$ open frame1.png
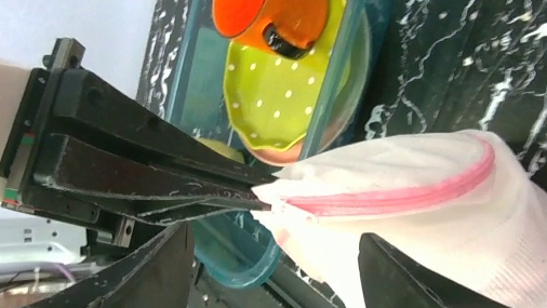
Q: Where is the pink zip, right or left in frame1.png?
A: right
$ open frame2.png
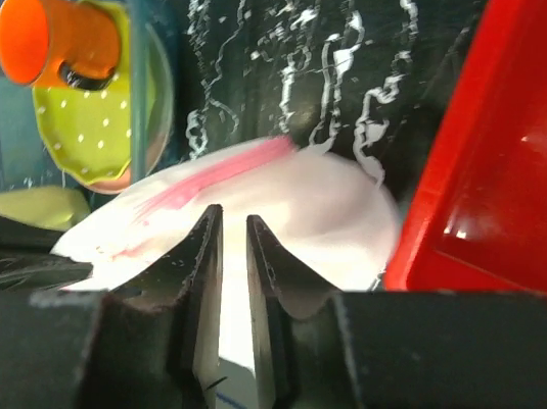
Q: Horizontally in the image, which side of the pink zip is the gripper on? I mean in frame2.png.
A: right
